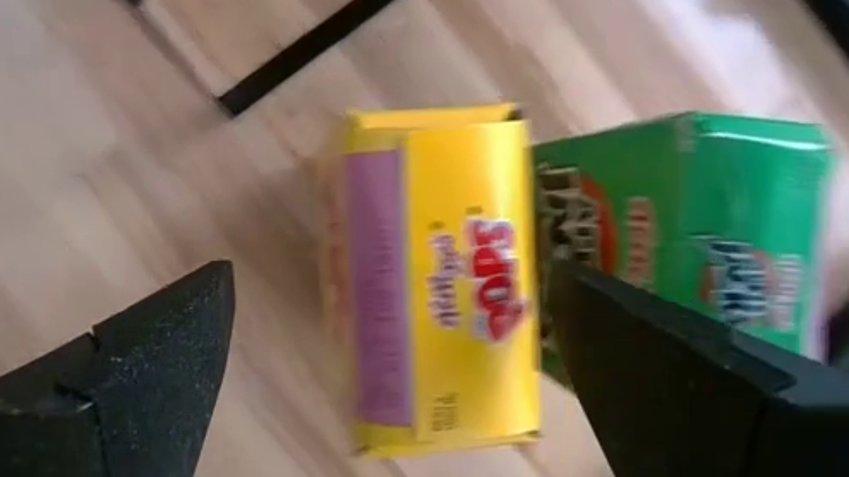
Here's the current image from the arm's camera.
**Does the ray from the fingers go within 1 inch of the yellow cereal box near (445, 280)? Yes or no?**
yes

**Does the direction the gripper faces take it within 2 inches of the green box near (700, 220)? Yes or no?**
no

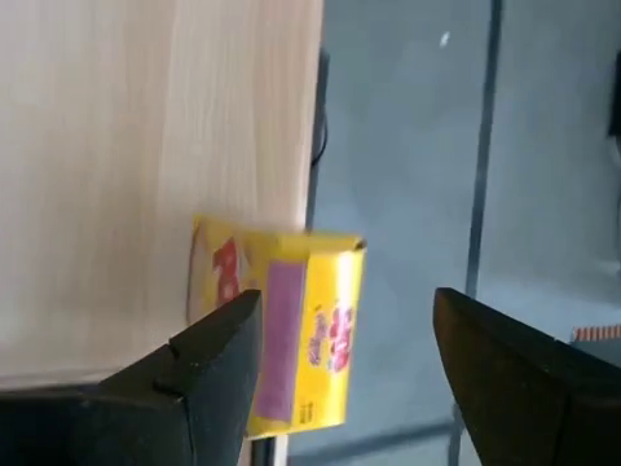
**Does the direction the gripper faces take it within 0.6 inches of the yellow cereal box near (293, 324)? Yes or no?**
no

